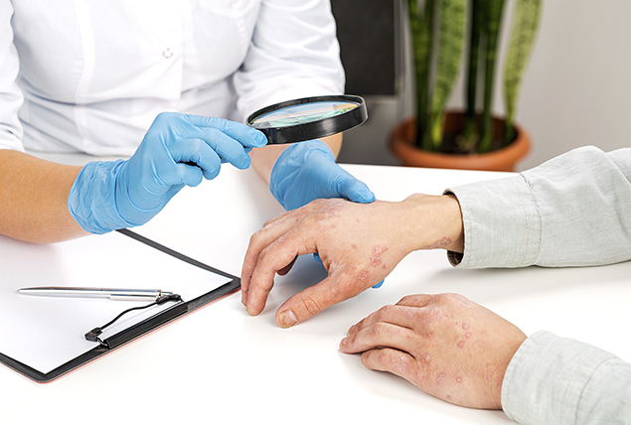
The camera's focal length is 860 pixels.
<question>Compute the depth of the shirt cuff at pixel (498, 223) in camera coordinates. A rough figure will do.</question>
<answer>79cm</answer>
<question>Give an estimate of the distance between the magnifying glass at pixel (309, 118) and the point at (512, 365). A rough figure will do.</question>
<answer>28cm</answer>
<question>nearer the camera? the point at (512, 365) or the pen at pixel (93, 292)</question>
<answer>the point at (512, 365)</answer>
